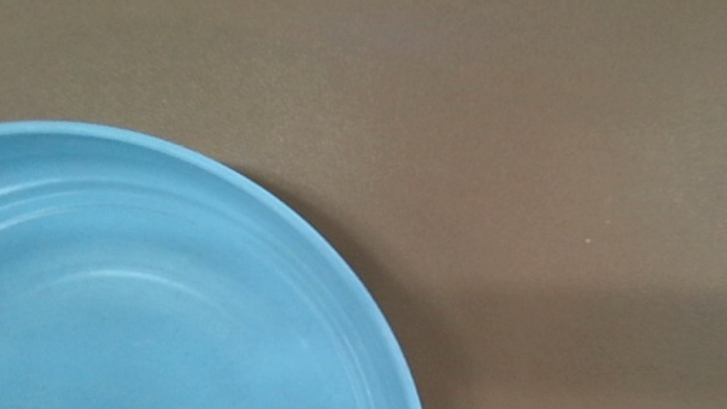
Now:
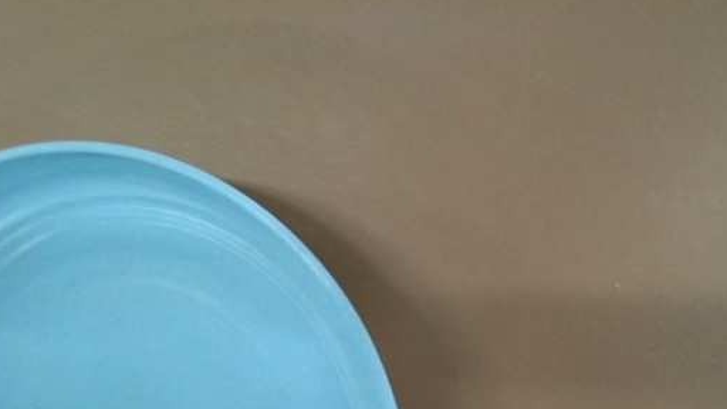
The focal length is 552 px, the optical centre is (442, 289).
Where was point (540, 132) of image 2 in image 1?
[499, 72]
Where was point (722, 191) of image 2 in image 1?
[701, 135]
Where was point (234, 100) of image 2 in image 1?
[158, 39]
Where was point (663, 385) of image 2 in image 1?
[640, 352]
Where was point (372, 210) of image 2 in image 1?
[315, 162]
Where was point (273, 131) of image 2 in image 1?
[202, 74]
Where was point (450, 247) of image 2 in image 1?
[402, 202]
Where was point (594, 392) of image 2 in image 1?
[564, 361]
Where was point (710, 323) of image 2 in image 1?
[690, 282]
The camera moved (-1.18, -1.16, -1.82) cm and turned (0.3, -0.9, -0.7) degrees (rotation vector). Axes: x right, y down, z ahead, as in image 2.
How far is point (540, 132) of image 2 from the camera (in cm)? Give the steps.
Match in image 1: (499, 72)
Lens distortion: small
Corrected for the turn = (499, 72) rotated by (-0.3, 0.9, 0.7) degrees = (510, 76)
Shift in y = 76 - 132 = -56 px
Pixels from centre = 76 - 289 = -213 px
Depth = (focal length * move down - pixels from centre * move ahead) / shift = (552 * (-1.16) - (-213) * (-1.82)) / (-56) = (-640.32 - 387.66) / (-56) = -1027.98 / (-56) = 18.4 cm
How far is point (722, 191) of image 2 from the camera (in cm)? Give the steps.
Match in image 1: (701, 135)
Lens distortion: small
Corrected for the turn = (701, 135) rotated by (-0.3, 0.9, 0.7) degrees = (713, 140)
Shift in y = 140 - 191 = -51 px
Pixels from centre = 140 - 289 = -149 px
Depth = (focal length * move down - pixels from centre * move ahead) / shift = (552 * (-1.16) - (-149) * (-1.82)) / (-51) = (-640.32 - 271.18) / (-51) = -911.5 / (-51) = 17.9 cm
